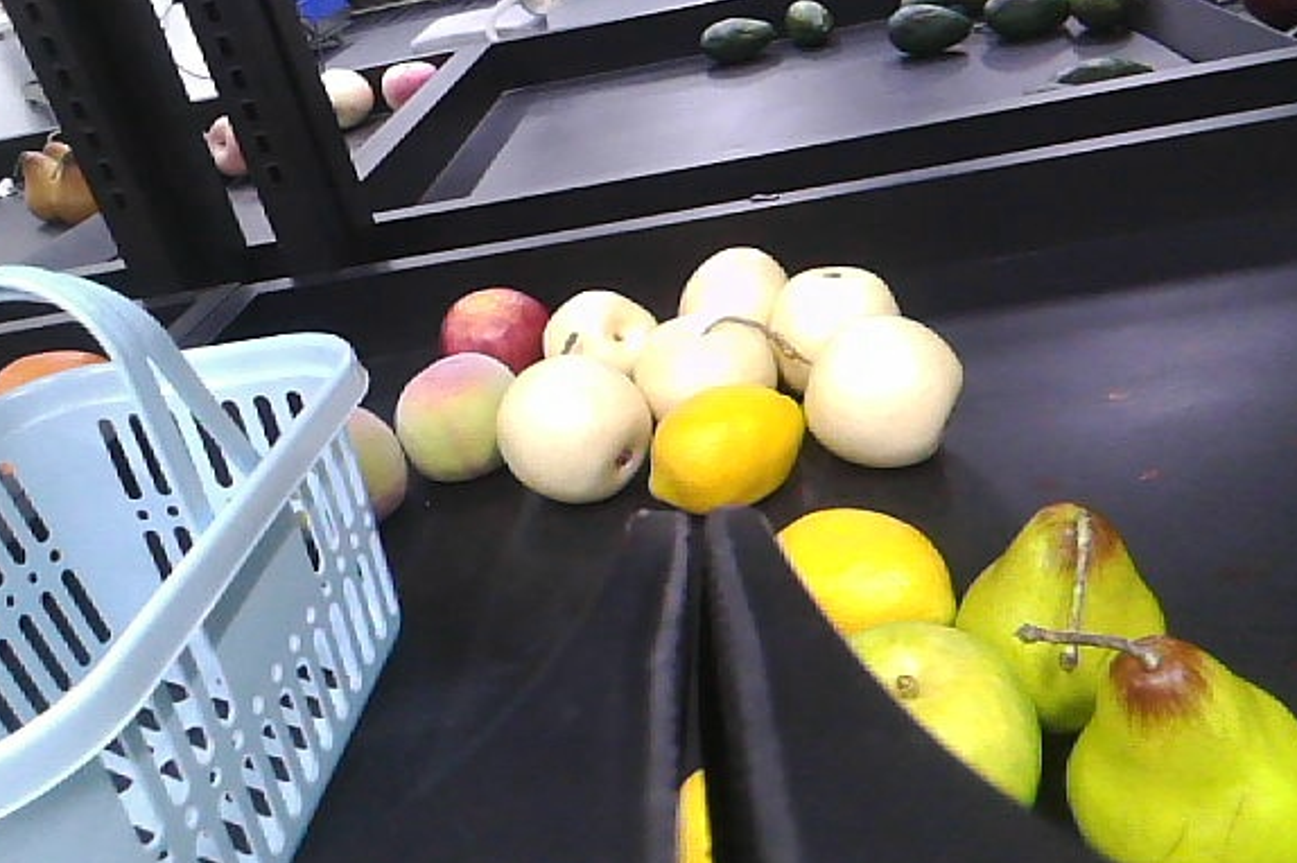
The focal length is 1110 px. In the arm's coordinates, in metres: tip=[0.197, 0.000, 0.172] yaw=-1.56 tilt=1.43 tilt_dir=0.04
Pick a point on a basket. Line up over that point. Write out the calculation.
Basket: pixel (184, 604)
Spot straight below the gripper: below the picture
Offset right in the picture ~ -0.183 m
Offset up in the picture ~ 0.179 m
Picture right, in the arm's axes = (cos(yaw), sin(yaw)) = (cos(-1.56), sin(-1.56)) = (0.011, -1.000)
Picture up, in the arm's axes = (-sin(yaw), cos(yaw)) = (1.000, 0.011)
Move = offset right * picture right + offset up * picture up = -0.183 * (0.011, -1.000) + 0.179 * (1.000, 0.011) = (0.177, 0.185) m
Goal = tip + move = (0.197, 0.000) + (0.177, 0.185) = (0.374, 0.185) m
Length of the move = sqrt(0.177**2 + 0.185**2) = 0.256 m
Already lined up (within 0.02 m)? 0.256 >= 0.02, so no
